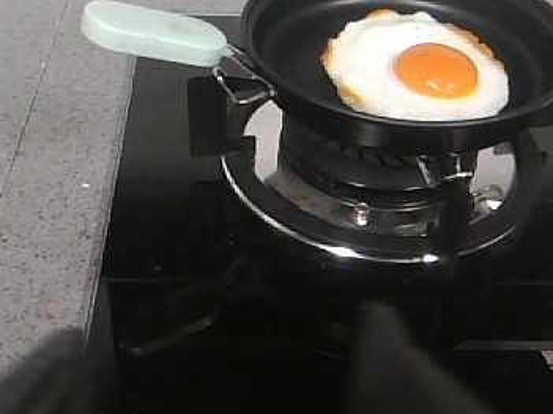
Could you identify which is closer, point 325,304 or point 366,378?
point 366,378

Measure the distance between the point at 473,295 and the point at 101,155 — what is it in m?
0.221

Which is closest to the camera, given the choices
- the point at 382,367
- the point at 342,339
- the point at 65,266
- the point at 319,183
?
the point at 382,367

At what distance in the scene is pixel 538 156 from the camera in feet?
1.454

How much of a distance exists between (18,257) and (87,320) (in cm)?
5.8

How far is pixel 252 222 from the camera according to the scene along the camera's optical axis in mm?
404

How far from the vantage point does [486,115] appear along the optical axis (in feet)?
1.210

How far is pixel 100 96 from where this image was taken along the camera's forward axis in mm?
493

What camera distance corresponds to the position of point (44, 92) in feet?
1.617

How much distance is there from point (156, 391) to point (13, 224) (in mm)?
135

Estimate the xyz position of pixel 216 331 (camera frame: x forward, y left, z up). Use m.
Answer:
(0.349, 0.027, -0.057)

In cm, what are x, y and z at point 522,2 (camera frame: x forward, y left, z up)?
(42.5, -13.2, 11.0)

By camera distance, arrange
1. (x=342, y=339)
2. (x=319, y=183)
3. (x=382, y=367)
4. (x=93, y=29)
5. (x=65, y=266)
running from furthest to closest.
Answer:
(x=319, y=183), (x=65, y=266), (x=342, y=339), (x=93, y=29), (x=382, y=367)

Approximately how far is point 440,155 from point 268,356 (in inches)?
4.60

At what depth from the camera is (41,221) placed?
0.402 m

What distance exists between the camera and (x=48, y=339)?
343 mm

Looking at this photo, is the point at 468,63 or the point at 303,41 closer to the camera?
the point at 468,63

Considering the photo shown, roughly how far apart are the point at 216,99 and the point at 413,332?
0.152 metres

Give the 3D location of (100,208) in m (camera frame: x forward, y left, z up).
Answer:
(0.412, 0.095, -0.001)

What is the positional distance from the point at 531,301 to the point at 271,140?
0.161 metres

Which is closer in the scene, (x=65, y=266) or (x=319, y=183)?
(x=65, y=266)

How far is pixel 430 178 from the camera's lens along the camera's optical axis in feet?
1.164

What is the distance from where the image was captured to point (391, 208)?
0.399m
